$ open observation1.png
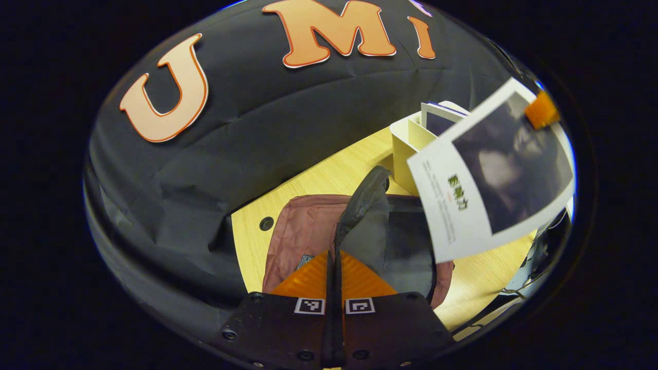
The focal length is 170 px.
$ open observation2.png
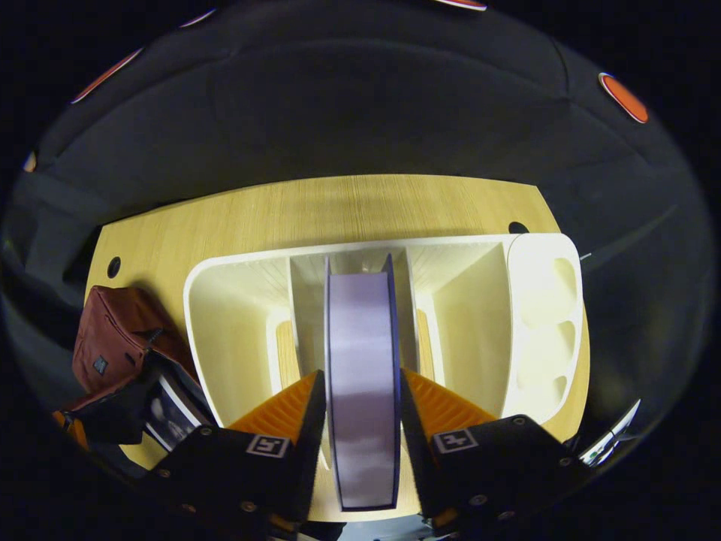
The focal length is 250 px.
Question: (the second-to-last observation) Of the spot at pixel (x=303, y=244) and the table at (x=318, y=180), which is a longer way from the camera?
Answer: The table at (x=318, y=180) is the more distant one.

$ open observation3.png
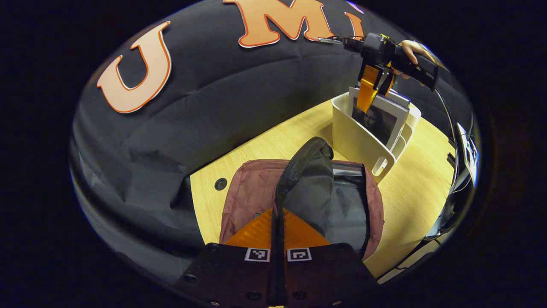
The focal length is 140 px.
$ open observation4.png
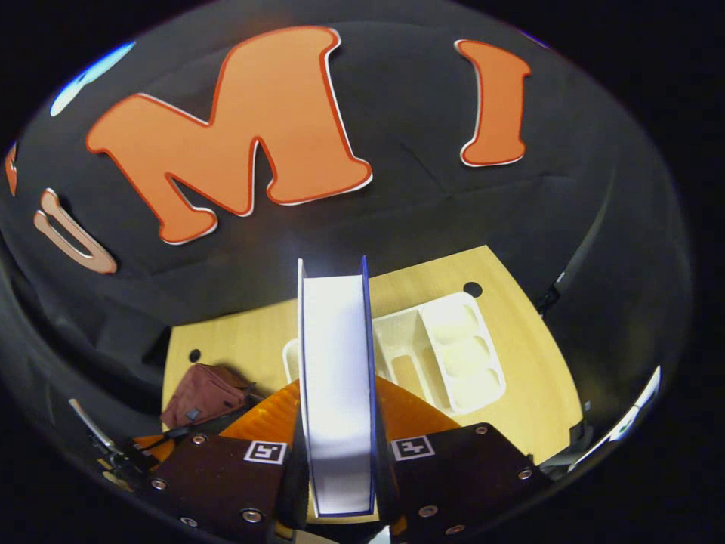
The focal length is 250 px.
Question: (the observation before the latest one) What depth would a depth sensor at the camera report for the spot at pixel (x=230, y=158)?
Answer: Roughly 554 mm from the viewpoint.

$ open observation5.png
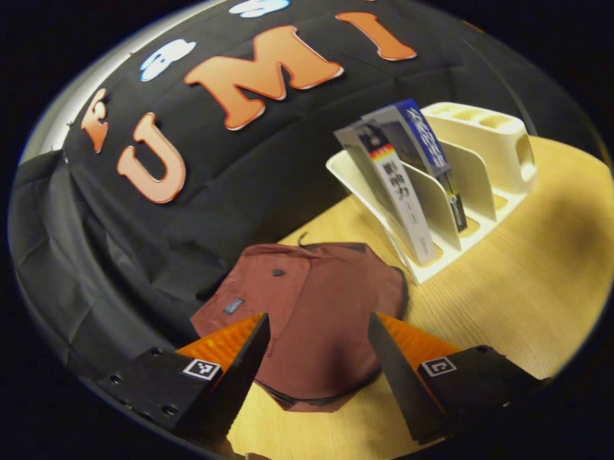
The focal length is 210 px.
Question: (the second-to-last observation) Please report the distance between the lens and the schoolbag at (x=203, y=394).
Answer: Estimated at 399 mm.

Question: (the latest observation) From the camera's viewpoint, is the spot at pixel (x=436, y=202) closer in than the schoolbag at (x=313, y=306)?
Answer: yes

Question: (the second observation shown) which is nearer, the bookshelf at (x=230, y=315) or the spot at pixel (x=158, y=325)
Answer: Going with the bookshelf at (x=230, y=315).

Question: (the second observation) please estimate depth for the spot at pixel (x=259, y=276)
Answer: I'd say 173 mm.

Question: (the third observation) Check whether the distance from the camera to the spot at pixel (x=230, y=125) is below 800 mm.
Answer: yes

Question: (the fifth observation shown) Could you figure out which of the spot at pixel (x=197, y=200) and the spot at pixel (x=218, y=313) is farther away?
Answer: The spot at pixel (x=197, y=200) is more distant.

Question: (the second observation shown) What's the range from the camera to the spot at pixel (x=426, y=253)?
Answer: 170 mm.

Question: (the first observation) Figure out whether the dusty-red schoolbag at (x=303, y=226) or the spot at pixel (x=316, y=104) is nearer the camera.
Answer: The dusty-red schoolbag at (x=303, y=226) is closer to the camera.

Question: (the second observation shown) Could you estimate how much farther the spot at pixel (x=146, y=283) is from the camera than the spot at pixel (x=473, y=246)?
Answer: By about 148 mm.

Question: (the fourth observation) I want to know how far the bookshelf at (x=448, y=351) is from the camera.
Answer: 370 mm or so.

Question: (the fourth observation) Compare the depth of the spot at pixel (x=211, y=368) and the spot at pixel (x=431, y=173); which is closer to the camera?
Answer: The spot at pixel (x=431, y=173), it seems.

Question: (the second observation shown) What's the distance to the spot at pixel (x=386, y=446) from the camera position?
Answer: Depth: 78 mm.

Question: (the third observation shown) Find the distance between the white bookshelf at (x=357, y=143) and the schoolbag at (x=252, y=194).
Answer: It's about 320 mm.

